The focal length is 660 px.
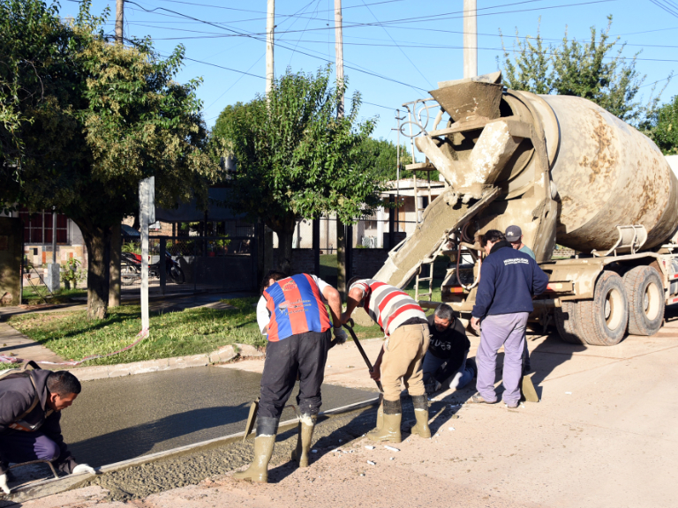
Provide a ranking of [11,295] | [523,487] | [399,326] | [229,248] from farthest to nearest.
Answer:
[229,248] > [11,295] > [399,326] > [523,487]

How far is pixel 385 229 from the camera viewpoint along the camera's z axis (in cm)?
3657

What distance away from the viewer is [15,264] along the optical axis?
14660 mm

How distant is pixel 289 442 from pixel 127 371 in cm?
380

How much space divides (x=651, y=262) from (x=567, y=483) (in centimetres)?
795

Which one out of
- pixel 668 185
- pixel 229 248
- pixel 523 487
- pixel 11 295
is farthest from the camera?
pixel 229 248

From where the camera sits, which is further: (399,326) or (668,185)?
(668,185)

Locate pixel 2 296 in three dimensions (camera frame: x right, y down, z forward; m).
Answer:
(-7.53, 0.96, 14.57)

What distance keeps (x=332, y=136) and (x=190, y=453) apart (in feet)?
36.0

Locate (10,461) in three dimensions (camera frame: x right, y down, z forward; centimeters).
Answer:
(-217, 137, 431)

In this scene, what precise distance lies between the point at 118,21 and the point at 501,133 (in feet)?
38.3

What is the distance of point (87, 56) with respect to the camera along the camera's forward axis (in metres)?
11.3

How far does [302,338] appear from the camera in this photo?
4.60m

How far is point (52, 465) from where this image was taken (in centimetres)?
452

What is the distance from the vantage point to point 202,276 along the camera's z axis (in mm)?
18808

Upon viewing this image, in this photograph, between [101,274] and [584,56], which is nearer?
[101,274]

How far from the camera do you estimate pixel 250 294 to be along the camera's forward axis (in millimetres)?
18546

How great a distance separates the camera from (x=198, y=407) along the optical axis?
22.3 ft

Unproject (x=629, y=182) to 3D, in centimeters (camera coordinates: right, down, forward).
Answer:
(441, -109, 1005)

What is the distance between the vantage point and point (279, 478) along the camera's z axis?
15.2ft

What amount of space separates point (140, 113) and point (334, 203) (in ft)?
15.8

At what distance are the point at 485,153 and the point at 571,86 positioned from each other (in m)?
13.3

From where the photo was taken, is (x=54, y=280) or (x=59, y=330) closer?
(x=59, y=330)
